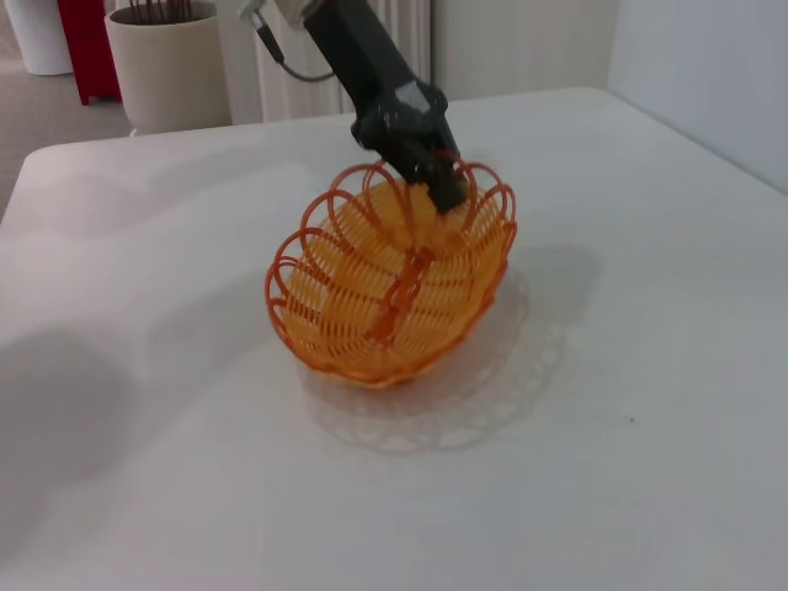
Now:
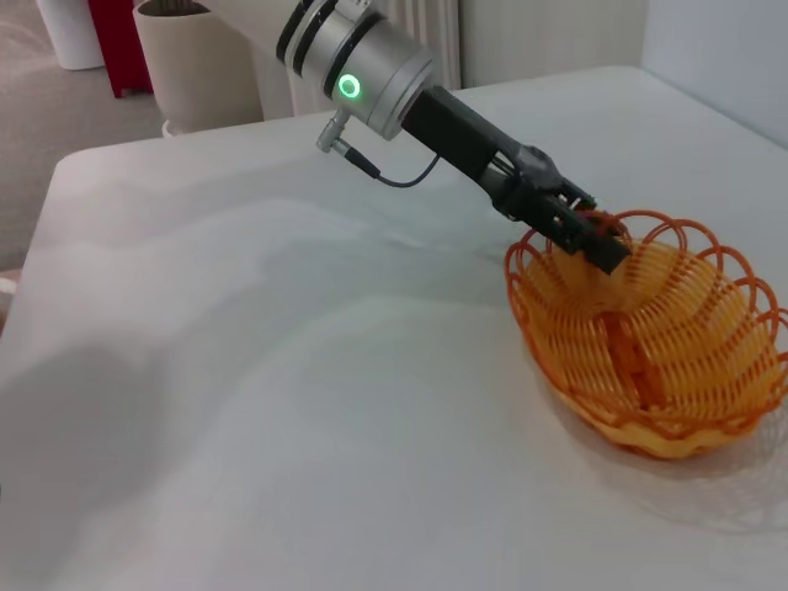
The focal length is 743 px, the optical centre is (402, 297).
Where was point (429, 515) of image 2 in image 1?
[393, 499]
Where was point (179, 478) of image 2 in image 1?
[143, 460]
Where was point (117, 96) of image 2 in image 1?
[84, 103]
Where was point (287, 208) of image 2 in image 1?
[258, 207]
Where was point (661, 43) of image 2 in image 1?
[627, 66]
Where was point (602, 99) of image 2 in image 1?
[570, 116]
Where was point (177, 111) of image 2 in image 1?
[146, 121]
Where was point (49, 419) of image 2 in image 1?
[11, 401]
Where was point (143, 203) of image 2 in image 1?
[112, 197]
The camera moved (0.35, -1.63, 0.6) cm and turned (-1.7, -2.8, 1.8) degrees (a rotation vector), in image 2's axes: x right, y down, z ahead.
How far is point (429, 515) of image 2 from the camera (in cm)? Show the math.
Match in image 1: (393, 499)
Lens distortion: small
Corrected for the turn = (393, 499) rotated by (1.7, 2.8, -1.8) degrees = (435, 475)
Shift in y = 475 − 515 = -40 px
Pixels from centre = 475 − 297 = 178 px
Depth = (focal length × move down − pixels from centre × move ahead) ÷ shift = (743 × (-1.63) − 178 × 0.6) ÷ (-40) = (-1211.09 − 106.8) ÷ (-40) = -1317.89 ÷ (-40) = 32.9 cm
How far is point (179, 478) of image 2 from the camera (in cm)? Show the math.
Match in image 1: (143, 460)
Lens distortion: small
Corrected for the turn = (143, 460) rotated by (1.7, 2.8, -1.8) degrees = (189, 442)
Shift in y = 442 − 478 = -36 px
Pixels from centre = 442 − 297 = 145 px
Depth = (focal length × move down − pixels from centre × move ahead) ÷ shift = (743 × (-1.63) − 145 × 0.6) ÷ (-36) = (-1211.09 − 87) ÷ (-36) = -1298.09 ÷ (-36) = 36.1 cm
